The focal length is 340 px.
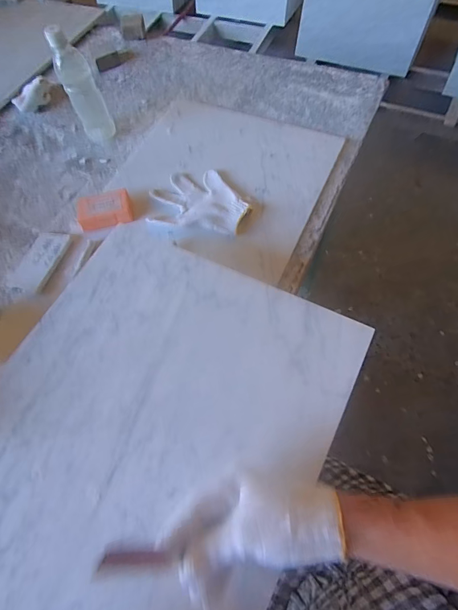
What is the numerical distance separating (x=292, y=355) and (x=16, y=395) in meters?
0.343

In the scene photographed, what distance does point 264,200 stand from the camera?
0.630 meters

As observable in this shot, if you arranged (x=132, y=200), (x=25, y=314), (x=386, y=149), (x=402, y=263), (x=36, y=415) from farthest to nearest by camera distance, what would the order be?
(x=386, y=149) → (x=402, y=263) → (x=132, y=200) → (x=25, y=314) → (x=36, y=415)

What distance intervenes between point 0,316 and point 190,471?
439mm

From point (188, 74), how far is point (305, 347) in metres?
0.781

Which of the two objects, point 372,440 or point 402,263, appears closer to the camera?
point 372,440

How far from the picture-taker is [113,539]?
342 millimetres

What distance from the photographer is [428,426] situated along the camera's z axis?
121.7 cm

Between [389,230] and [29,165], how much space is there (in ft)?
4.829

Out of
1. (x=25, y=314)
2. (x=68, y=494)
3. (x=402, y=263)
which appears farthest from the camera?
(x=402, y=263)

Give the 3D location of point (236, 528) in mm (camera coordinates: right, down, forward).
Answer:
(6, 183, 277)

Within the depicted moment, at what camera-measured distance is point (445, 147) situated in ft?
5.490

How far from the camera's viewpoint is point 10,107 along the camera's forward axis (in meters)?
0.813

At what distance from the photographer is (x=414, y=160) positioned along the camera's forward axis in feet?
5.709

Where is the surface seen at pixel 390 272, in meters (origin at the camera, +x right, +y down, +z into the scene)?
(0.705, -0.143, 1.479)

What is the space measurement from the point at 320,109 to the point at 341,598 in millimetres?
852

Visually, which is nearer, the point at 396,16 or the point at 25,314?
the point at 25,314

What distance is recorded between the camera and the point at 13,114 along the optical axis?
80.5 centimetres

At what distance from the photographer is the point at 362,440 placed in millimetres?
1209

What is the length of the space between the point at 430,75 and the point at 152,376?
2152mm

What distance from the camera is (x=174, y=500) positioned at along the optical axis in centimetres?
35.6

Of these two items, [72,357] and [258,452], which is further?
[72,357]

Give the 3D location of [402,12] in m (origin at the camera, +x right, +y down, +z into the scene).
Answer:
(0.831, -1.404, 1.623)
